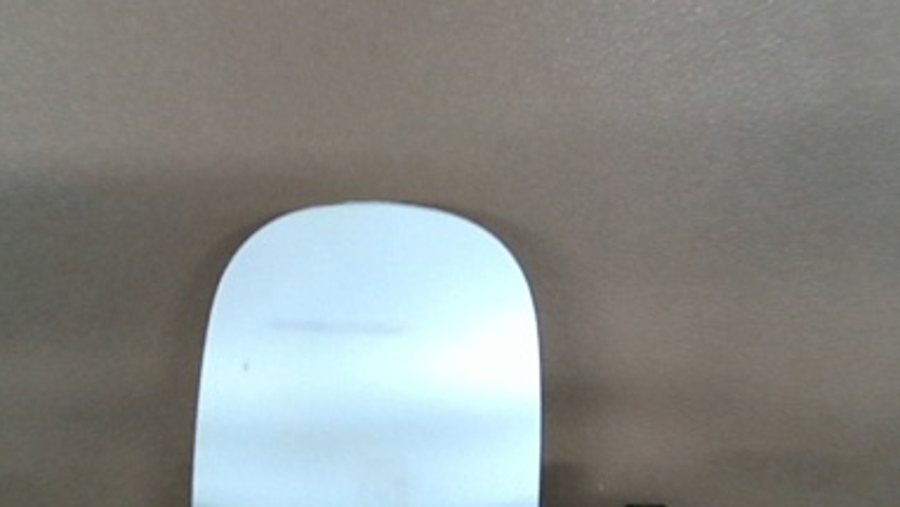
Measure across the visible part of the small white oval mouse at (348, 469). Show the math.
True size ≈ 5.7 cm
Opposite edges: (196, 469), (538, 469)
Apparent size = 538 − 196 = 342 px
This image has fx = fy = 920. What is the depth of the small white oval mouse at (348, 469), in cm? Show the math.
Depth = focal length × true size ÷ apparent size = 920 × 5.7 ÷ 342 = 15.3 cm
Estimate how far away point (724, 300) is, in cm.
16.8
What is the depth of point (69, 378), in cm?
16.9
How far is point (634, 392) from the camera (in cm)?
17.0
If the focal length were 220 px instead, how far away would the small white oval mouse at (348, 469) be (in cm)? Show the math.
Depth = focal length × true size ÷ apparent size = 220 × 5.7 ÷ 342 = 3.7 cm
